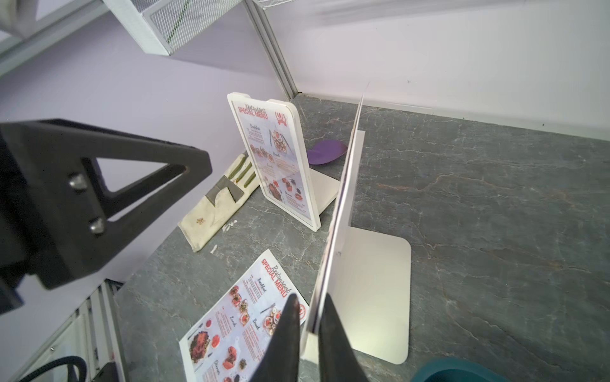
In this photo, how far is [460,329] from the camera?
0.822 ft

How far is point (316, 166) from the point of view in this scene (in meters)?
0.488

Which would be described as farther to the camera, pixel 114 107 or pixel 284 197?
pixel 114 107

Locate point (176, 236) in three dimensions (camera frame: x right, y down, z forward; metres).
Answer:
(-0.321, 0.118, 0.526)

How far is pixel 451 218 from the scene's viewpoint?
1.054 feet

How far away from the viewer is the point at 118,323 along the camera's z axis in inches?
17.42

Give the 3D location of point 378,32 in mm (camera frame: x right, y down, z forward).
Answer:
(143, -283, 425)

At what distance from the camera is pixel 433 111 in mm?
452

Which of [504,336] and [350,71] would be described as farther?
[350,71]

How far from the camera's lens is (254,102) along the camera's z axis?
30.3 centimetres

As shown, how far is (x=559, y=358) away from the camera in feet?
0.698

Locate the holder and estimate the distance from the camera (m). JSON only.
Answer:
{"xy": [366, 264], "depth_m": 0.323}

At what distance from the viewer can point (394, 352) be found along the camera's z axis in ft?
0.840

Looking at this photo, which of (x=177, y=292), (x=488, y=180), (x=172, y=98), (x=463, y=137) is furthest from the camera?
(x=172, y=98)

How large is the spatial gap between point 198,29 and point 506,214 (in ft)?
1.880

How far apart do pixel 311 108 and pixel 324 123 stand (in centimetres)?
9.1

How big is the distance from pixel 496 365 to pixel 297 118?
1.095ft

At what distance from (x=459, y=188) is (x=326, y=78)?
0.430m
